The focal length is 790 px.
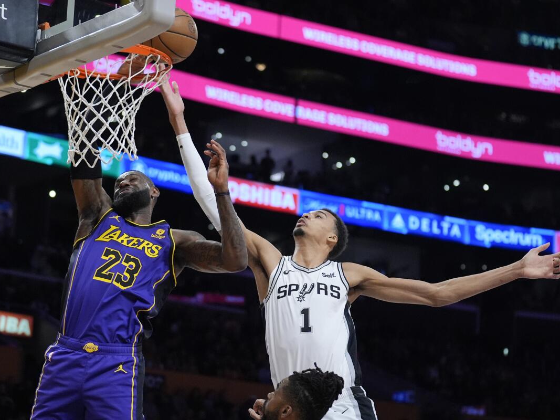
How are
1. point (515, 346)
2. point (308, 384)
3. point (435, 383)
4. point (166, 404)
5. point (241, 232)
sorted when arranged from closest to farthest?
point (308, 384)
point (241, 232)
point (166, 404)
point (435, 383)
point (515, 346)

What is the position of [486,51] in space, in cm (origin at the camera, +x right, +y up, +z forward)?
(643, 492, 2451)

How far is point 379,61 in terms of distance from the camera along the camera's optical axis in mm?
22403

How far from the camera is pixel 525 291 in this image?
2517 cm

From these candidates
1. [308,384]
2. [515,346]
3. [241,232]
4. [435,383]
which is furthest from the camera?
[515,346]

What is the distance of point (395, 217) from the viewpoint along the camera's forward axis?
22.3 meters

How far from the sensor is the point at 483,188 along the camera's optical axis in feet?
91.0

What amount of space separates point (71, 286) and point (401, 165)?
23762 millimetres

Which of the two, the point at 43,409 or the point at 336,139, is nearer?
the point at 43,409

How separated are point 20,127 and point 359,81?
1204 centimetres

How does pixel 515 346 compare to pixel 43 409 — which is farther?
pixel 515 346

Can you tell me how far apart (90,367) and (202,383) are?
35.5ft

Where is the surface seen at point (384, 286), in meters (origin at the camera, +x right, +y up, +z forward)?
(0.61, -0.45, 4.61)

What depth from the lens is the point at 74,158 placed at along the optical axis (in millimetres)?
4378

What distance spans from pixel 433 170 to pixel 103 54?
79.1 feet

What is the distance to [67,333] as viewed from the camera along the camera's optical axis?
12.9 feet

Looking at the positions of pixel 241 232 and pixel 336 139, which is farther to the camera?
pixel 336 139

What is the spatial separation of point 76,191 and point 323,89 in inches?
882

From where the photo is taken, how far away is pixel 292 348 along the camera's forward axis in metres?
4.37

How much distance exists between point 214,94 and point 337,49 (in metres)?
4.16

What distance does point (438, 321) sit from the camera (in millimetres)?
25389

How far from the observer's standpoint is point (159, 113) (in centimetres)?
2226

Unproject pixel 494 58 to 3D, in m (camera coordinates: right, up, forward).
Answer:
(6.68, 4.73, 24.54)
